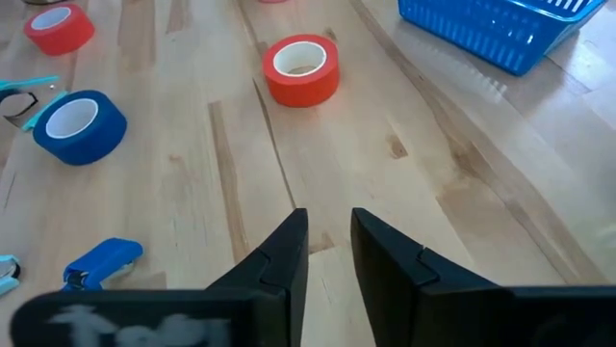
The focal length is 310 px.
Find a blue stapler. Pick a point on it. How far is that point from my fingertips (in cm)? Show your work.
Where the fingertips would meet: pixel (336, 225), depth ~ 10.9 cm
Blue stapler: pixel (106, 263), depth ~ 17.2 cm
Forward = object depth - fingertip depth = 17.2 - 10.9 = 6.3 cm
Right of the fingertips ~ -12.1 cm
Down from the fingertips ~ 3.2 cm
Straight-line distance = sqrt(forward**2 + right**2 + down**2) = sqrt(6.3**2 + (-12.1)**2 + 3.2**2) = 14.0 cm
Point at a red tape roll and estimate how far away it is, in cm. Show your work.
Location: (302, 88)
Opposite edges: (264, 70), (339, 70)
Span in pixels = 339 - 264 = 75 px
Real span ~ 5.8 cm
Depth = focal length * real span / span in pixels = 310 * 5.8 / 75 = 24.0 cm
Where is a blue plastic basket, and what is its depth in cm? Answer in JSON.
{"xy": [510, 30], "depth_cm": 21.8}
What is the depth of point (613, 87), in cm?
22.5
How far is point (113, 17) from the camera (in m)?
0.37
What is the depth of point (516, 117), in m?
0.22
